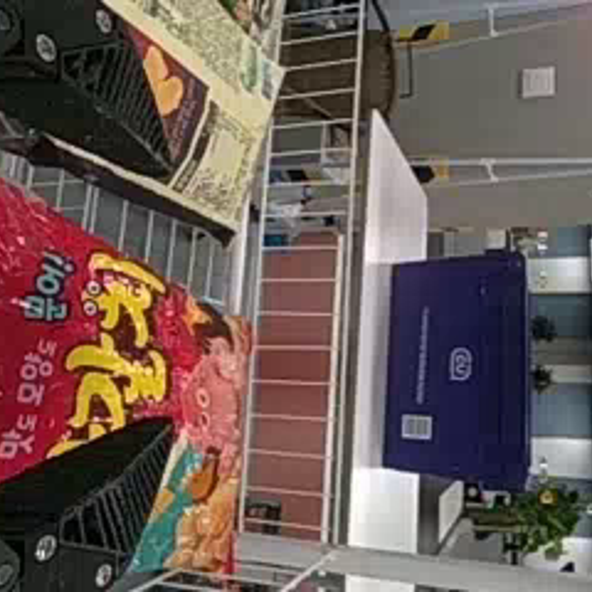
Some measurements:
Side to side, the width of the dark blue box at (460, 339) is about 33 cm.
The real-world length of the dark blue box at (460, 339) comes to approximately 49 cm.
From the viewpoint of this photo, the dark blue box at (460, 339) is 124 cm away.
